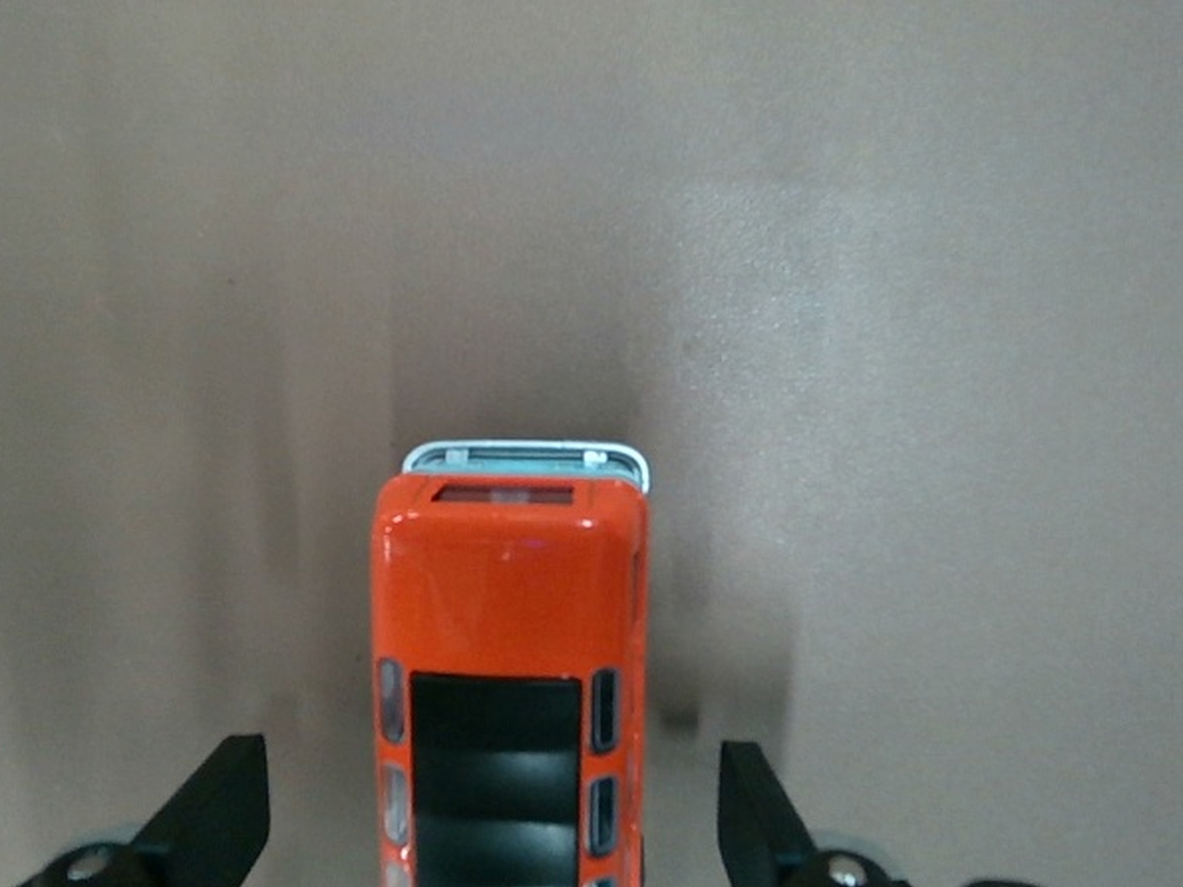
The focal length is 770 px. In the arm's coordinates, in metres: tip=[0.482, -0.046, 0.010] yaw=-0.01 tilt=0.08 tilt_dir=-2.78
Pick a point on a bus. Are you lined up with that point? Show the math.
Bus: at (509, 545)
Going straight down, the gripper lands at: (501, 760)
Gap right in the image ≈ 0.007 m
Gap up in the image ≈ 0.055 m
Image right, in the arm's axes = (cos(yaw), sin(yaw)) = (cos(-0.01), sin(-0.01)) = (1.000, -0.010)
Image up, in the arm's axes = (-sin(yaw), cos(yaw)) = (0.010, 1.000)
Move = gap right × image right + gap up × image up = 0.007 × (1.000, -0.010) + 0.055 × (0.010, 1.000) = (0.008, 0.055) m
Target = tip + move = (0.482, -0.046) + (0.008, 0.055) = (0.490, 0.009) m
Length of the move = √(0.008² + 0.055²) = 0.056 m
Lined up (within 0.02 m)? 0.056 ≥ 0.02, so no
